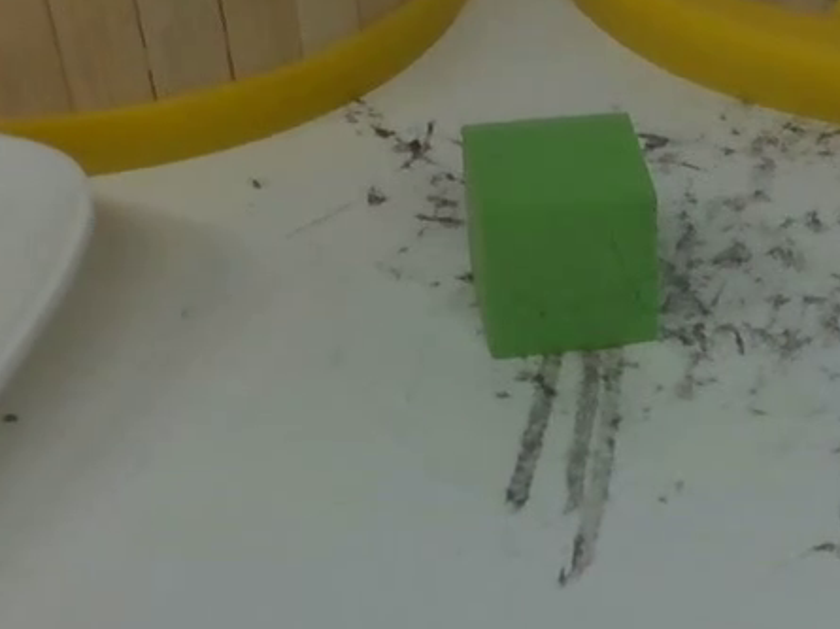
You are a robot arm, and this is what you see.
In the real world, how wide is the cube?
About 3.6 centimeters across.
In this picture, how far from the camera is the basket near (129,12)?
37.2 centimeters from the camera.
